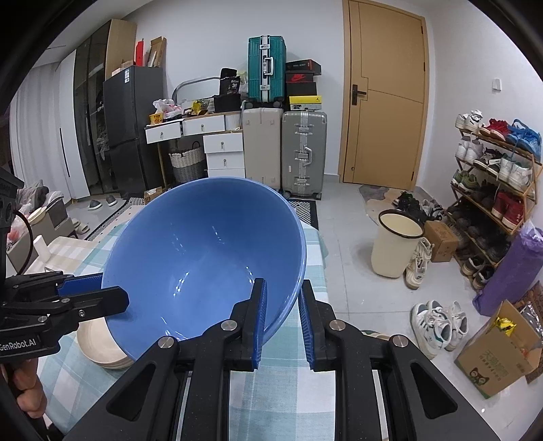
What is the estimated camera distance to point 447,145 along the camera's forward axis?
1595 millimetres

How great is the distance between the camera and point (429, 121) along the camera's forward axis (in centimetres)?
181.9

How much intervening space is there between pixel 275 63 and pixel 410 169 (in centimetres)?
204.7

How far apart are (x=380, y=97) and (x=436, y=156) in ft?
3.174

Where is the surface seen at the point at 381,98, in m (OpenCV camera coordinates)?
(1.149, -1.559, 1.805)

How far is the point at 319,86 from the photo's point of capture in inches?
73.10

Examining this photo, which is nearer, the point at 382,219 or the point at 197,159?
the point at 382,219

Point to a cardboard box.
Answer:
(492, 356)

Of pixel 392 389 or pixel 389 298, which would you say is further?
pixel 389 298

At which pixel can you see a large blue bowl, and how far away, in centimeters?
(204, 251), 21.5 centimeters

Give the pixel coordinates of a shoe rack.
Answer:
(492, 189)

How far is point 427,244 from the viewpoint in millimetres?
1194

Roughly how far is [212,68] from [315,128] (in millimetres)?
1514

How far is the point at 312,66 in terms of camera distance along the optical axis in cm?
147.6

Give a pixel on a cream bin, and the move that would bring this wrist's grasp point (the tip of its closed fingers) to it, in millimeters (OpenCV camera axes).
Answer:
(397, 244), offset (622, 13, 864)

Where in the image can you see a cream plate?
(98,346)

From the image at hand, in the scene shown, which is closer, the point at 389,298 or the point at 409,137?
the point at 389,298

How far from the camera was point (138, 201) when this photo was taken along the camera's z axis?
208.4 centimetres

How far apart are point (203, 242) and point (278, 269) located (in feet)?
0.313

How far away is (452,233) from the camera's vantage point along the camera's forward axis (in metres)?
1.204

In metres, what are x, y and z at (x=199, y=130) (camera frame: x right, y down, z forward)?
(-0.794, -1.016, 1.731)

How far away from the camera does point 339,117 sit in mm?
2046
